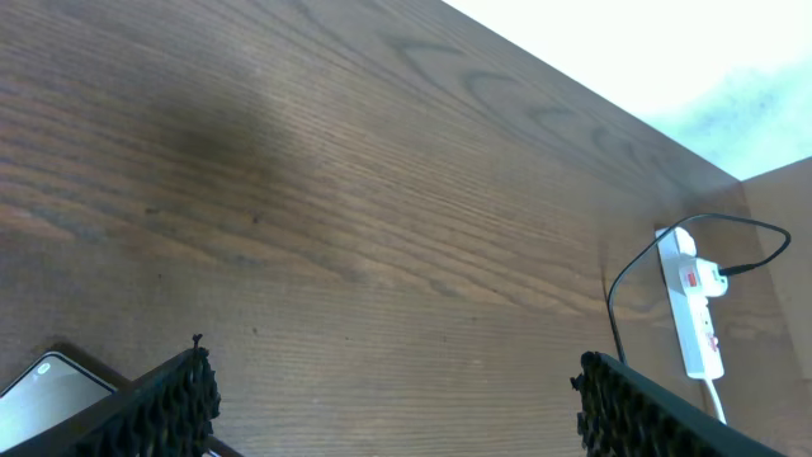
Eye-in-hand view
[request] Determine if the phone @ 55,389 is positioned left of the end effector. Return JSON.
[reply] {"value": true}
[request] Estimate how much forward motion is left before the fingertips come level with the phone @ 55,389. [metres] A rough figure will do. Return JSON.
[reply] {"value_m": 0.07}
